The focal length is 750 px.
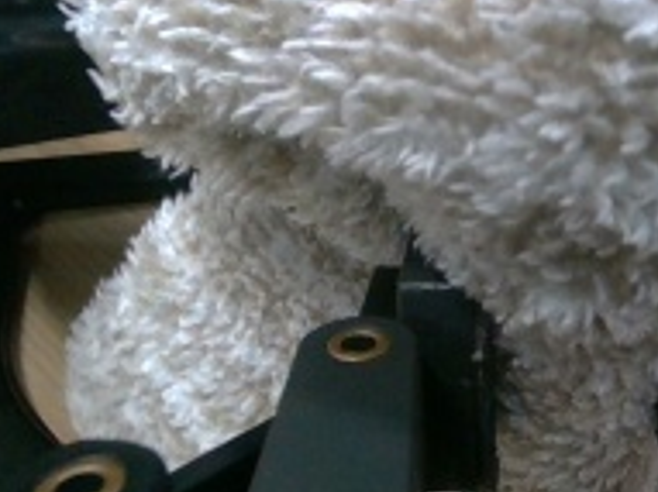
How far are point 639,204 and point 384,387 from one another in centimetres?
2.9

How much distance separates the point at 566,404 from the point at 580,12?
4.5 cm

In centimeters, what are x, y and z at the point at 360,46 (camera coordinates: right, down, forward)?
(0.3, -1.9, 7.2)

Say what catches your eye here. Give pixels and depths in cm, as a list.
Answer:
- fluffy cream sock [587, 129]: 6.6 cm

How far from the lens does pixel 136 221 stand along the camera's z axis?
0.400m

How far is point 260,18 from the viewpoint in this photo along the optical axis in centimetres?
7.7

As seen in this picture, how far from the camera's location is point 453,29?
6.8 cm

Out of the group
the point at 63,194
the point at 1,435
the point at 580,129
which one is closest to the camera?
the point at 580,129

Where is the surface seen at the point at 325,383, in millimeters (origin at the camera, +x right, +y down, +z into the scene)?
(0, 12, 70)

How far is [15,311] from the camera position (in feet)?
1.184

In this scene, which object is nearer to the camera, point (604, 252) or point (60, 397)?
point (604, 252)

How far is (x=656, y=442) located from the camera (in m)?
0.087

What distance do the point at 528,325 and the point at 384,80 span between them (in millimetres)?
30

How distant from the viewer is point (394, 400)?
67 millimetres

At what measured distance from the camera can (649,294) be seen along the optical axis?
7.2 centimetres

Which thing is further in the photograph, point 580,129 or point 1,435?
point 1,435

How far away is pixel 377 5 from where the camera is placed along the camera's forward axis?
7.1 centimetres
